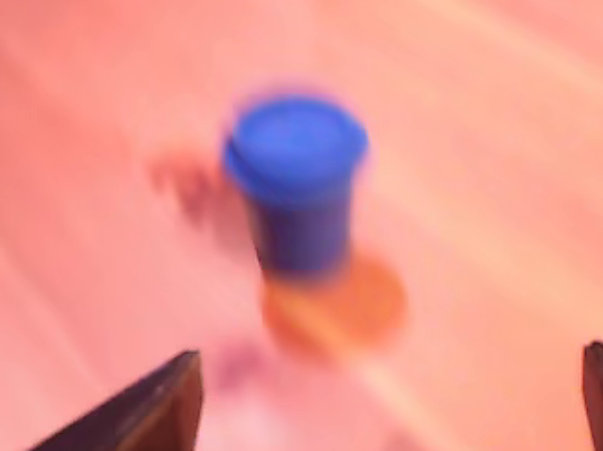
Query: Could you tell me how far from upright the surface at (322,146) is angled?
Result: 90°
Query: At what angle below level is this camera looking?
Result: 45°
